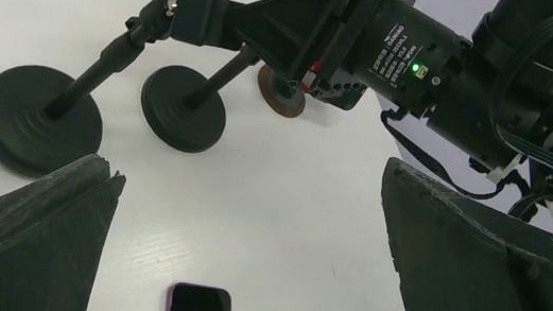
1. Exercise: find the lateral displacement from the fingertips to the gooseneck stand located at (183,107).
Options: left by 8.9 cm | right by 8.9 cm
left by 8.9 cm
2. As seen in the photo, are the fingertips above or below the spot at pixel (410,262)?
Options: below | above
above
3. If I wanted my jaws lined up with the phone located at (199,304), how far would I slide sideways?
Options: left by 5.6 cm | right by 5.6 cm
left by 5.6 cm
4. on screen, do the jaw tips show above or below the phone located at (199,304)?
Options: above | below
above
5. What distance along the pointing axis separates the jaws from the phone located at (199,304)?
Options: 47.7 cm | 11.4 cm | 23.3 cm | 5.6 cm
5.6 cm
